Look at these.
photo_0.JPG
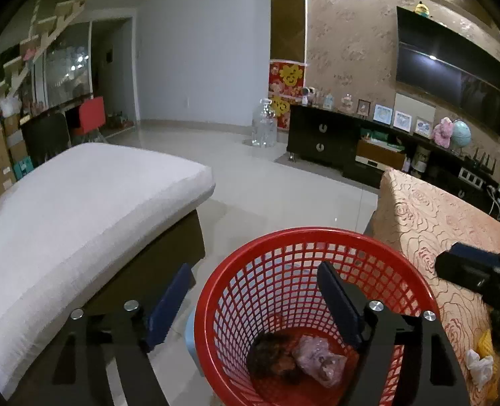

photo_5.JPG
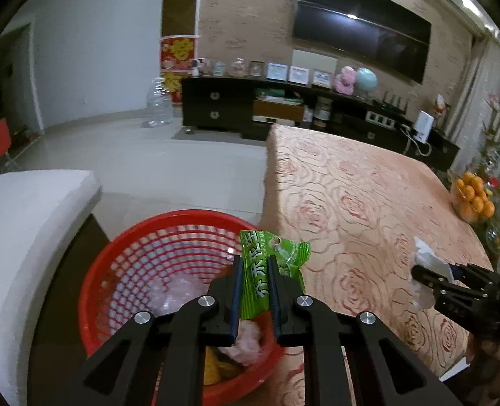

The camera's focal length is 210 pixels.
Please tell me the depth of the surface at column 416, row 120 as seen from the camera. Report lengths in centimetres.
roughly 125.3 centimeters

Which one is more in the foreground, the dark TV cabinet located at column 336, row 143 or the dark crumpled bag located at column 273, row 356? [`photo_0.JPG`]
the dark crumpled bag

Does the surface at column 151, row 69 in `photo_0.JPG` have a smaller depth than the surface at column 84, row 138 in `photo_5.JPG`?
no

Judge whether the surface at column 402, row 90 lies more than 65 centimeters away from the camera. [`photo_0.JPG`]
yes

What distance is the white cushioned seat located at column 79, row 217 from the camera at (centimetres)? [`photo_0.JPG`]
roughly 26.7 centimeters

